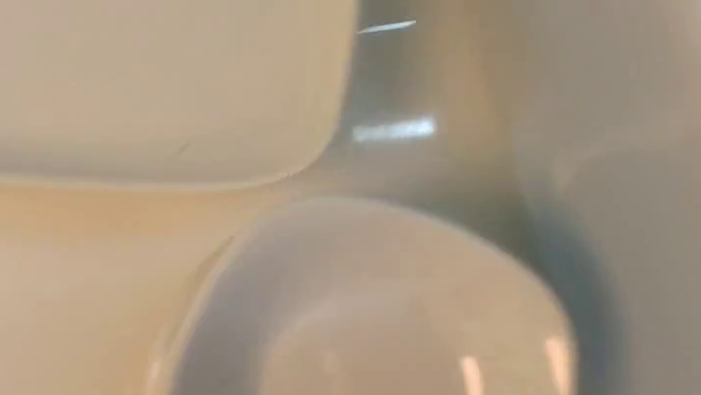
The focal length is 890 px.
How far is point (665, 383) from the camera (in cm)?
32.1
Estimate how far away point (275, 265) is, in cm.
26.5
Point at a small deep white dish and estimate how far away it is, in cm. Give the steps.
Pixel: (367, 379)
Edge pixels: (164, 366), (574, 366)
Span in the image = 574 − 164 = 410 px
True span ≈ 12.3 cm
Distance = focal length × true span / span in the image = 890 × 12.3 / 410 = 26.7 cm
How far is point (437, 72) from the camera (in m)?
0.377
